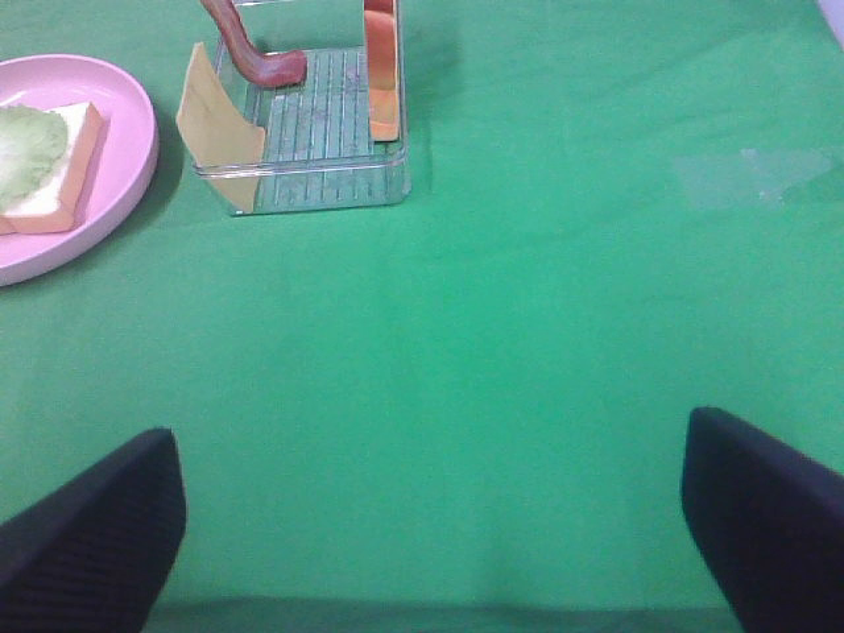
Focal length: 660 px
How distant is the slice at <48, 210> from the gripper fingertips? 39.0 cm.
